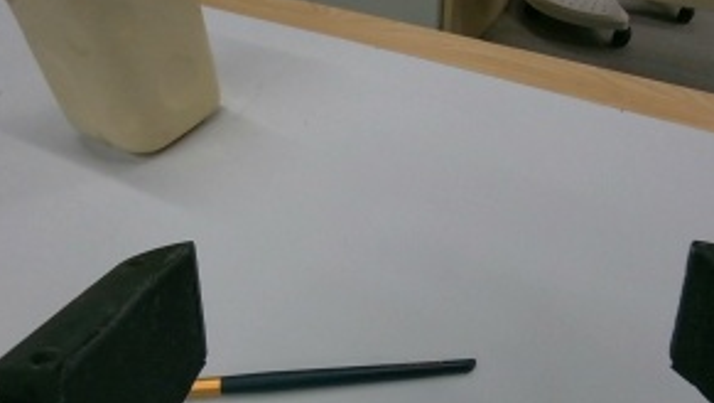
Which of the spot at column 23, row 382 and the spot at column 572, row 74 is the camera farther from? the spot at column 572, row 74
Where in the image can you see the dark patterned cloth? I don't see a dark patterned cloth.
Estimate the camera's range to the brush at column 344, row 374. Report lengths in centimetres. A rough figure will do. 22 centimetres
